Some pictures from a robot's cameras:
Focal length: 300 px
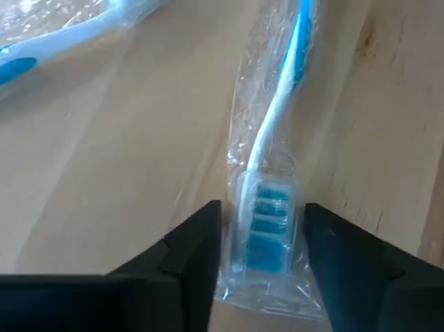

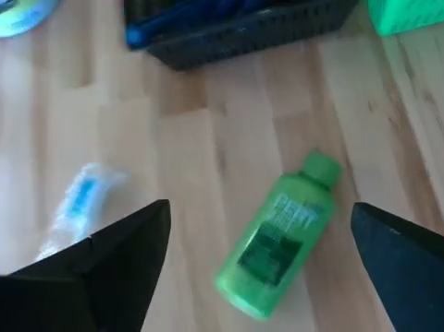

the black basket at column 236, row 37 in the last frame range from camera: 200 millimeters.
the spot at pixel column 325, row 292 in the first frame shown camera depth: 85 millimeters.
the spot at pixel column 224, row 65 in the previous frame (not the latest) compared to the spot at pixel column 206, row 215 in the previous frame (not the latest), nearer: The spot at pixel column 206, row 215 in the previous frame (not the latest).
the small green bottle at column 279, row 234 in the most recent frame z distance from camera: 174 millimeters.
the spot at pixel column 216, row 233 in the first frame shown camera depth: 91 millimeters.
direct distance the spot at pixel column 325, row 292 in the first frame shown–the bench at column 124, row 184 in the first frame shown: 81 millimeters.
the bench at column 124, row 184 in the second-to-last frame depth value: 118 millimeters.
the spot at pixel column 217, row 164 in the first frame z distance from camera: 117 millimeters.
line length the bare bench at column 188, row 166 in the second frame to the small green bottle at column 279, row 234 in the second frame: 84 millimeters.
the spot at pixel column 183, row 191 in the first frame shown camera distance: 116 millimeters.
